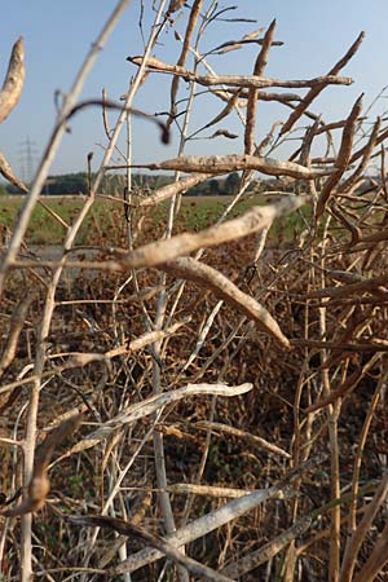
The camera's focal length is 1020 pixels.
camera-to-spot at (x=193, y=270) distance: 13.7 inches
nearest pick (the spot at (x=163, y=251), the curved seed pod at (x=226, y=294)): The spot at (x=163, y=251)
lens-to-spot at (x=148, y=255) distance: 12.2 inches
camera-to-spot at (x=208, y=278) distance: 13.9 inches
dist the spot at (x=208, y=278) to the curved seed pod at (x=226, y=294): 0.4 inches
